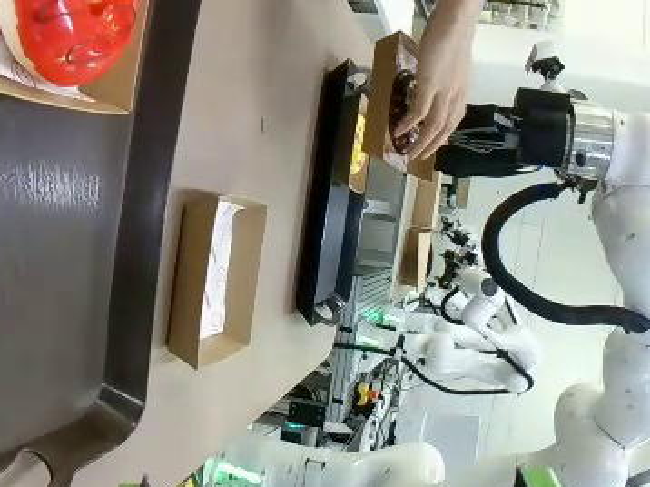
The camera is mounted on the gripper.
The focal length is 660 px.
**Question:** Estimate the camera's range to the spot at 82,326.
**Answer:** The depth is 40.2 centimetres.

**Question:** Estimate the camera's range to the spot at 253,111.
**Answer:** Roughly 68.5 centimetres from the viewpoint.

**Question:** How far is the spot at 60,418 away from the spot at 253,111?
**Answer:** approx 40.1 centimetres

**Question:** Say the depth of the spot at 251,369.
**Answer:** Around 78.7 centimetres.

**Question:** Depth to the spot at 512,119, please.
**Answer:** Looks like 73.0 centimetres.

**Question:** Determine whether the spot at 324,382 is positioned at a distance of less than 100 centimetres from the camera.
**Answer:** No

